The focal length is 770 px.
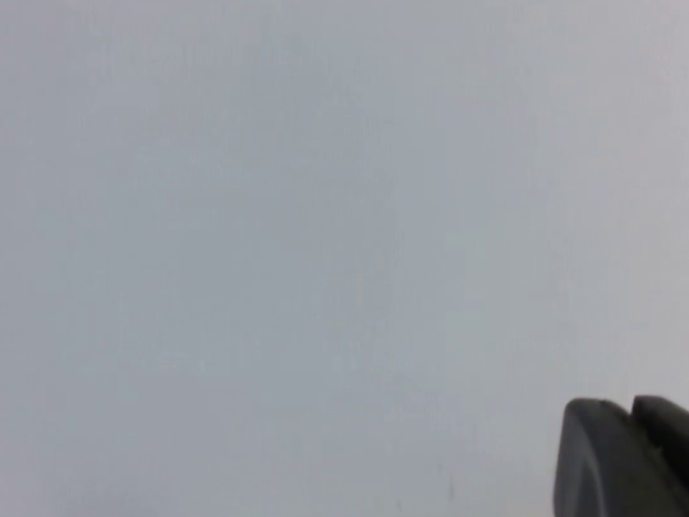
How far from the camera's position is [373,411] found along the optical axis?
2.060 feet

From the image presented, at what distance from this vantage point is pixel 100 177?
553 millimetres

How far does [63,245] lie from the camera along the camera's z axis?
0.562 metres

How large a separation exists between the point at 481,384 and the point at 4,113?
41.6 cm

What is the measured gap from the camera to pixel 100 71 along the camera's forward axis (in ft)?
1.754

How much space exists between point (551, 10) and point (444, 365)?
280 mm

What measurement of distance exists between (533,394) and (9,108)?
0.458 meters

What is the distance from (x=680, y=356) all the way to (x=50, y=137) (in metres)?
0.522

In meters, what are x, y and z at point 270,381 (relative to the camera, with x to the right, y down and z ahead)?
(-0.059, 0.098, 0.609)

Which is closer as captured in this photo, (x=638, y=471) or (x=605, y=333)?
(x=638, y=471)

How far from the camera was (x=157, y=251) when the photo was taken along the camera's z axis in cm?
57.2

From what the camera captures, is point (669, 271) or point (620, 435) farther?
point (669, 271)

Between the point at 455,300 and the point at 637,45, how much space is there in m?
0.231

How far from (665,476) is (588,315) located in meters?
0.567

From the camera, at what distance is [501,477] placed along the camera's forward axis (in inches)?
25.90

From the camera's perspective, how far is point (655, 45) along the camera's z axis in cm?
58.3

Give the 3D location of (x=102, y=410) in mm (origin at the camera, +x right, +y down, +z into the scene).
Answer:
(-187, 118, 594)

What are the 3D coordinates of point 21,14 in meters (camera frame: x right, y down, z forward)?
(-0.218, -0.165, 0.519)

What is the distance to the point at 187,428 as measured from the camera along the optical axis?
23.90 inches

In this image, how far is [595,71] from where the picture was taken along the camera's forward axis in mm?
582

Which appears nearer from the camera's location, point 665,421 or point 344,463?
point 665,421
